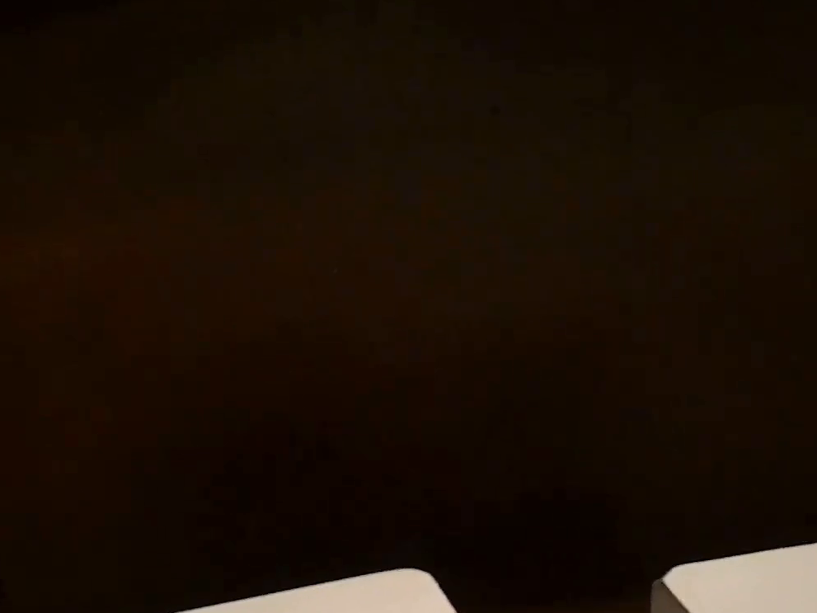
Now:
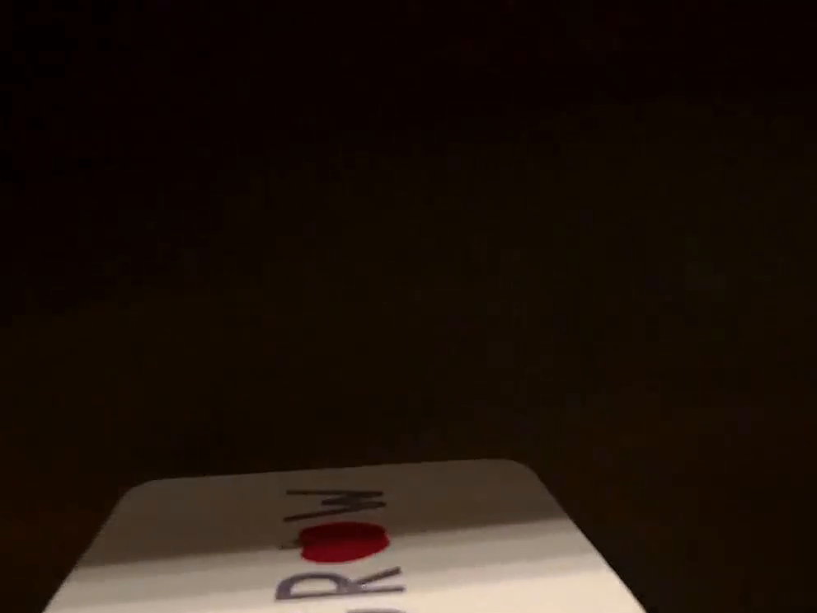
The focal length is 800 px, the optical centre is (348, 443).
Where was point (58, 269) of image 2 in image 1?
out of view
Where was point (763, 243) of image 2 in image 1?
out of view
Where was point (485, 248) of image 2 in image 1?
out of view
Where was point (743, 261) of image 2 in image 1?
out of view
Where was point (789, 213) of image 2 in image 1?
out of view
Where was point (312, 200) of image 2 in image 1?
out of view
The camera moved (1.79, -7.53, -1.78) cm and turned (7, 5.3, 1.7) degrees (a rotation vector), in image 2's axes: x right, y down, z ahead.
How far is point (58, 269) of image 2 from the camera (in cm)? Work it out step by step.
In image 1: out of view, so can't triangulate
Estimated depth ≈ 30.4 cm
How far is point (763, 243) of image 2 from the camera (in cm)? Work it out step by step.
In image 1: out of view, so can't triangulate
Estimated depth ≈ 31.9 cm
